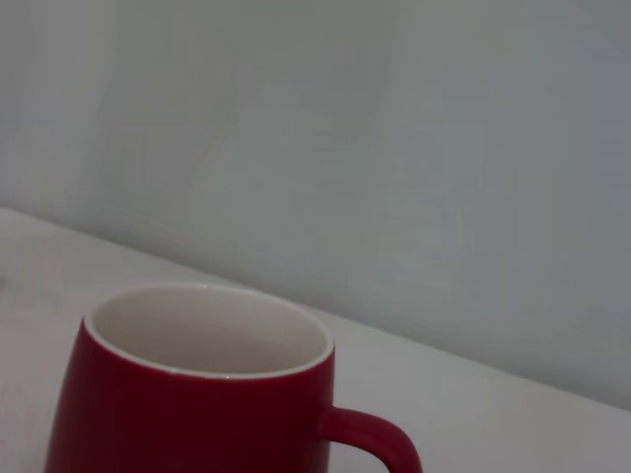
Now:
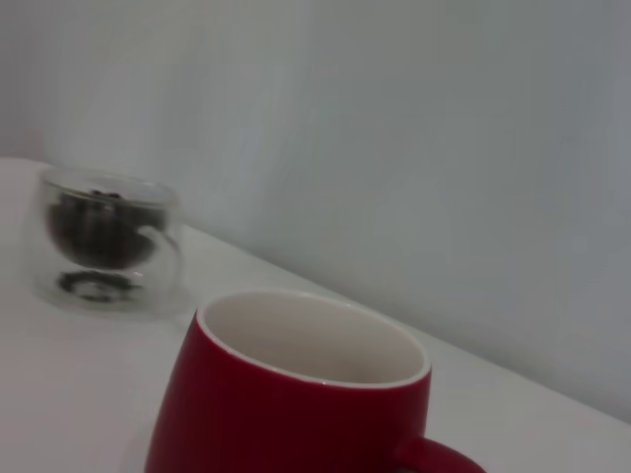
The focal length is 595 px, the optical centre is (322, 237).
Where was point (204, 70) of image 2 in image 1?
[0, 43]
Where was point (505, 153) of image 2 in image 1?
[307, 113]
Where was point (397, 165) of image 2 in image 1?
[211, 131]
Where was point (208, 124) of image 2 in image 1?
[10, 101]
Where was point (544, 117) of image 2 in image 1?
[337, 77]
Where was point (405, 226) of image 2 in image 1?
[225, 191]
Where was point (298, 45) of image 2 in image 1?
[96, 13]
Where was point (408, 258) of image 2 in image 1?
[232, 223]
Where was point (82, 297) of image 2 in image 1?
out of view
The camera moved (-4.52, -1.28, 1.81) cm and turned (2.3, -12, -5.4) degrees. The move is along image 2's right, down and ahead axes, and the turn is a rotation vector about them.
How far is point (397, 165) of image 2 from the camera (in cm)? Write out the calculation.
In image 1: (211, 131)
Lens distortion: small
Corrected for the turn = (211, 131) rotated by (-2.3, 12, 5.4) degrees = (346, 153)
Shift in x = 346 − 397 = -51 px
Pixels from centre = 346 − 322 = 24 px
Depth = (focal length × move right − pixels from centre × move ahead) ÷ shift = (595 × (-4.52) − 24 × 1.81) ÷ (-51) = (-2689.4 − 43.44) ÷ (-51) = -2732.84 ÷ (-51) = 53.6 cm
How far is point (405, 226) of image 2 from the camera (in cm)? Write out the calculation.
In image 1: (225, 191)
Lens distortion: small
Corrected for the turn = (225, 191) rotated by (-2.3, 12, 5.4) degrees = (354, 212)
Shift in x = 354 − 405 = -51 px
Pixels from centre = 354 − 322 = 32 px
Depth = (focal length × move right − pixels from centre × move ahead) ÷ shift = (595 × (-4.52) − 32 × 1.81) ÷ (-51) = (-2689.4 − 57.92) ÷ (-51) = -2747.32 ÷ (-51) = 53.9 cm
